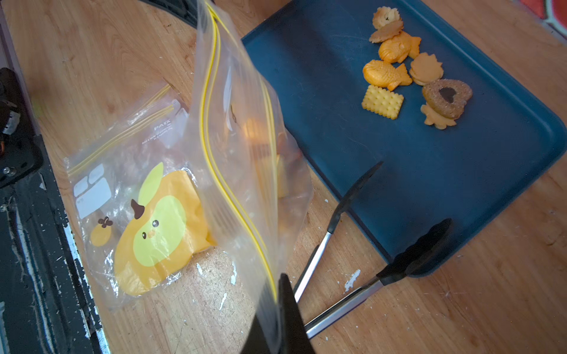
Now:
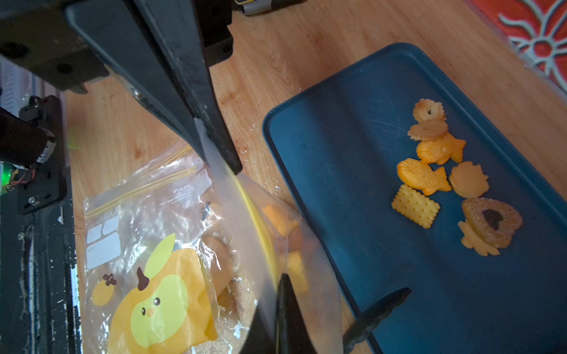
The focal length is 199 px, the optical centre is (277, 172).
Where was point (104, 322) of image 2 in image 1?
[108, 257]
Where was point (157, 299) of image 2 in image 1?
[155, 221]
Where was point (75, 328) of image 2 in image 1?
[79, 277]
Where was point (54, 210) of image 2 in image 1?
[34, 178]
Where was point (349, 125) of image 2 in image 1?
[315, 43]
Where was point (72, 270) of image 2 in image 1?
[65, 228]
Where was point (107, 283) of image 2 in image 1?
[103, 225]
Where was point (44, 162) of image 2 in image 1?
[12, 133]
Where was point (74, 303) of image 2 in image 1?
[74, 257]
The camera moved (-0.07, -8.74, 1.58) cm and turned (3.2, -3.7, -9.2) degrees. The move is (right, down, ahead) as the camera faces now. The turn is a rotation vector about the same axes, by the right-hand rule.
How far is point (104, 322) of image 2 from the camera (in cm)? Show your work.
In image 1: (108, 257)
Lens distortion: small, but non-square pixels can throw off triangulation
Depth: about 23.4 cm
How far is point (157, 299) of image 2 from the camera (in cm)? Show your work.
In image 1: (155, 221)
Lens distortion: small, but non-square pixels can throw off triangulation
Depth: about 22.0 cm
